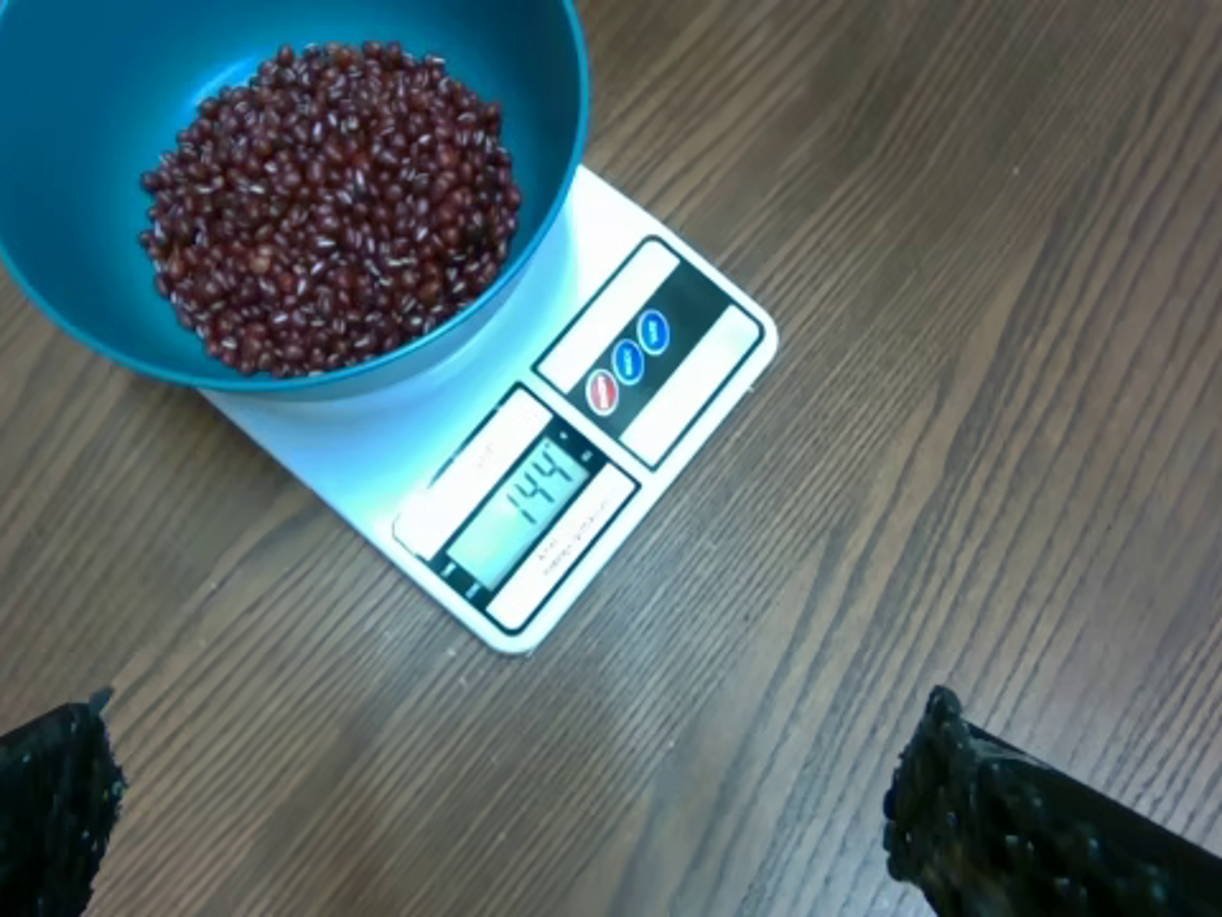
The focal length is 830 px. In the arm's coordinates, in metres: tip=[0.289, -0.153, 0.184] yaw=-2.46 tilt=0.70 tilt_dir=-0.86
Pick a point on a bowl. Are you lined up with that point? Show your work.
Bowl: pixel (95, 72)
Spot straight below the gripper: (531, 698)
Error right in the picture ≈ -0.136 m
Error up in the picture ≈ 0.188 m
Picture right, in the arm's axes = (cos(yaw), sin(yaw)) = (cos(-2.46), sin(-2.46)) = (-0.777, -0.630)
Picture up, in the arm's axes = (-sin(yaw), cos(yaw)) = (0.630, -0.777)
Move = error right × picture right + error up × picture up = -0.136 × (-0.777, -0.630) + 0.188 × (0.630, -0.777) = (0.224, -0.060) m
Goal = tip + move = (0.289, -0.153) + (0.224, -0.060) = (0.513, -0.213) m
Distance to move = √(0.224² + (-0.060)²) = 0.232 m
Lined up (within 0.02 m)? 0.232 ≥ 0.02, so no
